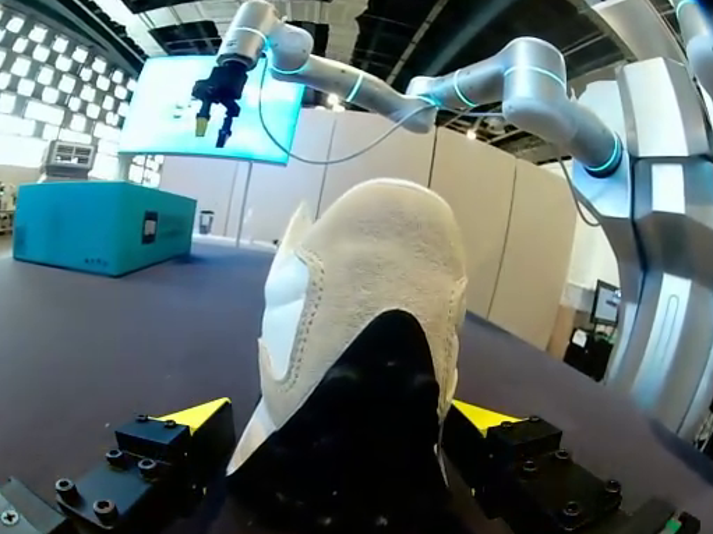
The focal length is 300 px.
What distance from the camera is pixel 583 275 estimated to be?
229.1 centimetres

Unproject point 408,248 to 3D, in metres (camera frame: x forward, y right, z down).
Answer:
(0.077, 0.014, -0.005)

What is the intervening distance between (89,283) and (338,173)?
6.840 feet

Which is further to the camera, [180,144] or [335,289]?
[180,144]

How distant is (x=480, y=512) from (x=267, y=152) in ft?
5.283

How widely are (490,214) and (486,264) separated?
0.425 m

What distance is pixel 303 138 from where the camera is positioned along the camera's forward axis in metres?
2.194

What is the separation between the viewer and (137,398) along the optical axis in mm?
119

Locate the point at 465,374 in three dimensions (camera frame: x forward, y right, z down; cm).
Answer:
(25.4, 10.5, 10.0)

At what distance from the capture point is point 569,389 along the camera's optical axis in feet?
0.788

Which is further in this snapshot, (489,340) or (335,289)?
(489,340)

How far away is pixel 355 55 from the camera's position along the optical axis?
15.161ft

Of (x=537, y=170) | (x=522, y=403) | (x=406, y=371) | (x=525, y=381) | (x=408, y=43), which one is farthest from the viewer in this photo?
(x=408, y=43)

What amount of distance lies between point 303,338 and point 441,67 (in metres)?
5.249

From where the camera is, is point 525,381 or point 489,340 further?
point 489,340

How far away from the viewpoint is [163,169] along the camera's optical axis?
2.073 meters

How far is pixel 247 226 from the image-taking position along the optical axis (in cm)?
220.5

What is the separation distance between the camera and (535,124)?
40.2cm

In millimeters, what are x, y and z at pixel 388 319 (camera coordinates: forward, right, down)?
(68, 8, 12)

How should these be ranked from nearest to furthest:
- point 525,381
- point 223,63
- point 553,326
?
point 525,381 < point 223,63 < point 553,326

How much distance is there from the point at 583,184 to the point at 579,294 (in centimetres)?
239.8

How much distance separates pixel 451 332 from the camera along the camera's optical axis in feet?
0.249
